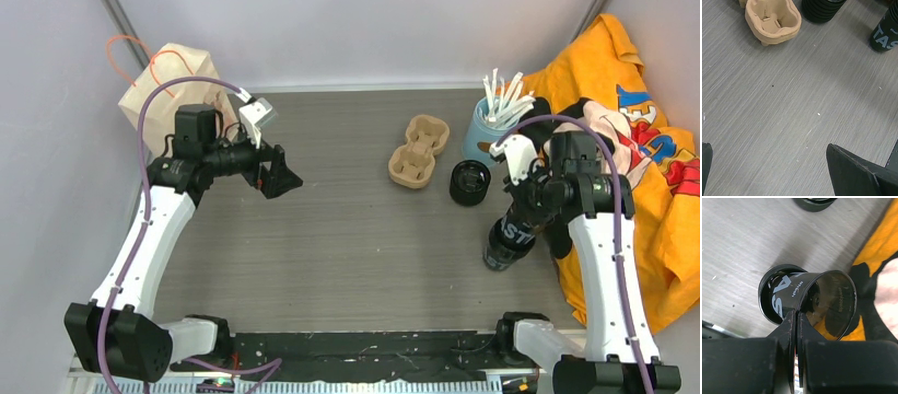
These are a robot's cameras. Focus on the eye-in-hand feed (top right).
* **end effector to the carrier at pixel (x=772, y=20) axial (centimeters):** 38.3
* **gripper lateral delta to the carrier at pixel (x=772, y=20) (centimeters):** 0.6 right
